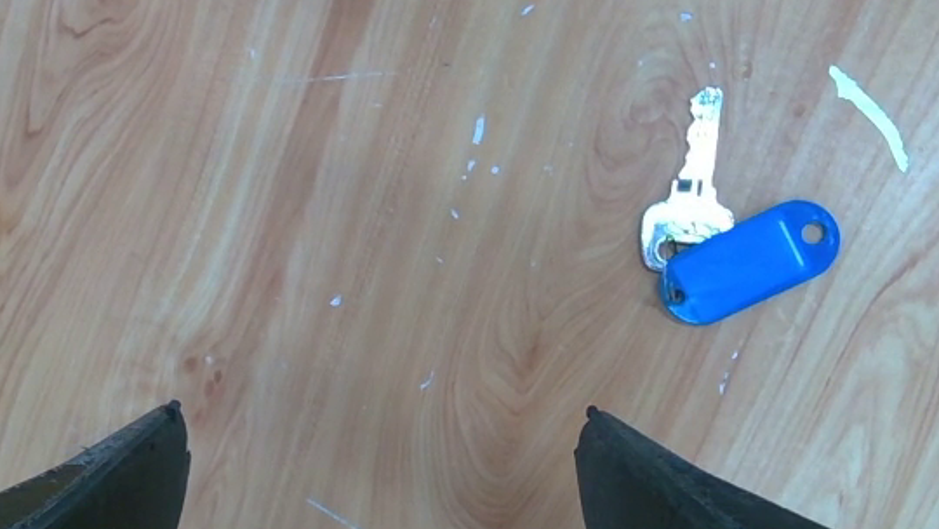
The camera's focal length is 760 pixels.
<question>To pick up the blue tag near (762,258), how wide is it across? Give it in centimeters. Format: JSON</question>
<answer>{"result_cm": 2.1}</answer>
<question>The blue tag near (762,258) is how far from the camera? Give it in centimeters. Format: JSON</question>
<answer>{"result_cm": 20.3}</answer>
